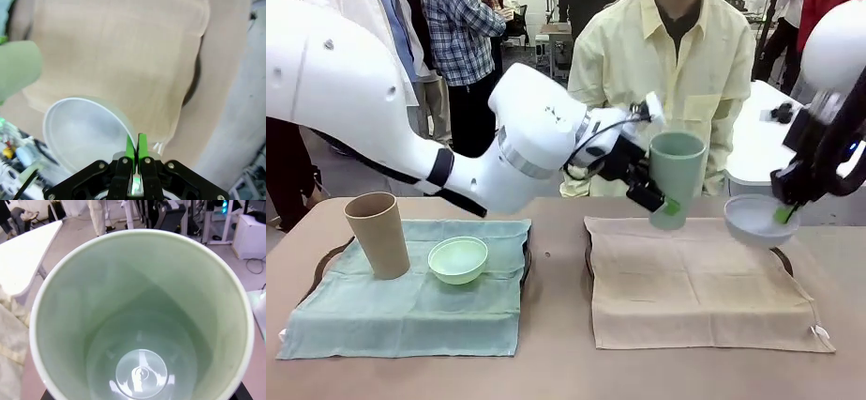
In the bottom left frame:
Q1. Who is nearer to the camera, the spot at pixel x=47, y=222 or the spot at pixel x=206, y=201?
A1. the spot at pixel x=206, y=201

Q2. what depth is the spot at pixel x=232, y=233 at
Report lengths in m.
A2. about 2.06 m

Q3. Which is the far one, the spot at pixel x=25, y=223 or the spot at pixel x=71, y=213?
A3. the spot at pixel x=71, y=213

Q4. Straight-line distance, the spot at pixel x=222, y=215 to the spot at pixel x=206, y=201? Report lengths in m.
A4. about 1.14 m

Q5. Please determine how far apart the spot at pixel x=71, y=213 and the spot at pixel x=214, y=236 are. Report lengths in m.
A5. about 2.88 m

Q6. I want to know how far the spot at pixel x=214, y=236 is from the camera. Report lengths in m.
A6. about 2.05 m

